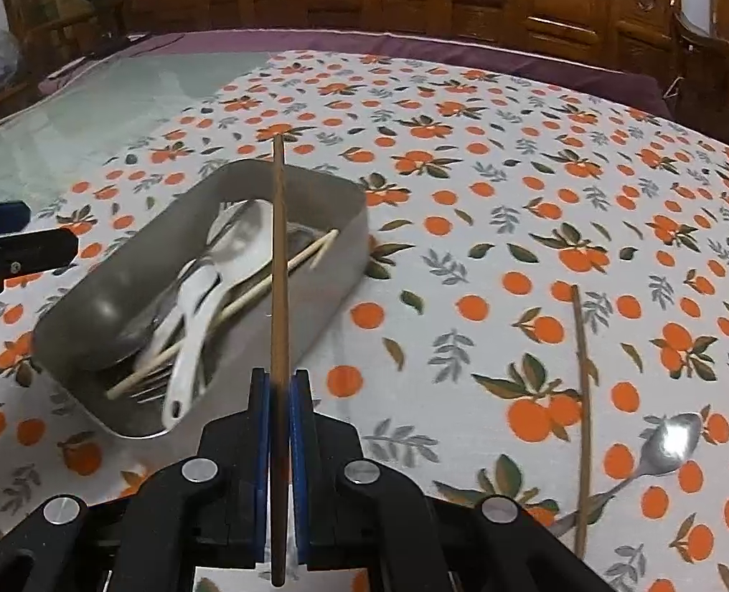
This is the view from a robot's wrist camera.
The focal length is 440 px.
How far is the surface at column 552, row 256 from me, looking through this camera? Roughly is fine. Answer in a sentence. From the lens, the surface at column 552, row 256 is about 31 centimeters away.
What's the camera-distance offset of the surface at column 263, row 32 beyond the surface at column 77, row 271? Roughly is fine. Answer in a sentence. The extra depth of the surface at column 263, row 32 over the surface at column 77, row 271 is 94 centimeters.
Can you see whether the surface at column 319, row 347 or the surface at column 607, row 519 is farther from the camera? Answer in a sentence. Between the surface at column 607, row 519 and the surface at column 319, row 347, the one that lies farther from the camera is the surface at column 319, row 347.
Can you tell how far the surface at column 595, row 375 is from the camera? Roughly is fine. Answer in a sentence. The surface at column 595, row 375 lies at roughly 24 centimeters from the camera.
Is the surface at column 240, row 336 more than 62 centimeters from where the picture was taken? Answer yes or no. no
Determine the distance from the surface at column 240, row 336 to the surface at column 319, row 347. Roughly is fine. Answer in a sentence. The surface at column 240, row 336 and the surface at column 319, row 347 sit about 5 centimeters from each other.
